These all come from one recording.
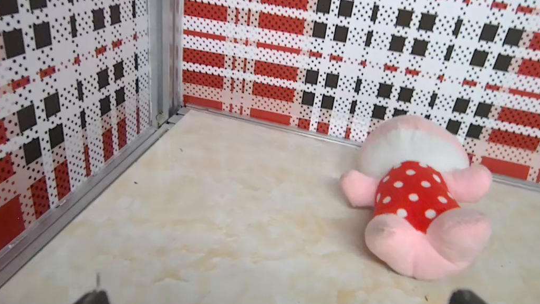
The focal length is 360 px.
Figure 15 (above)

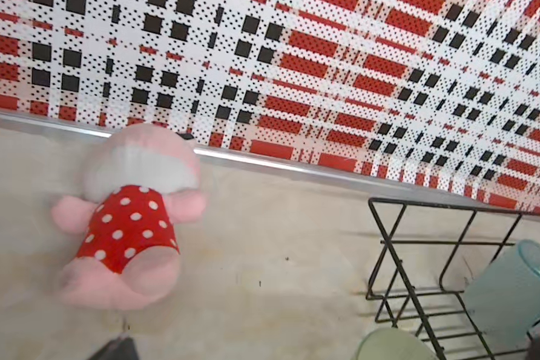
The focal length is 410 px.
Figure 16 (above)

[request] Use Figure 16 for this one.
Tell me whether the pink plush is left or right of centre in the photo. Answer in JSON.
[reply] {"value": "left"}
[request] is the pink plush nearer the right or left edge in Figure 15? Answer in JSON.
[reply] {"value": "right"}
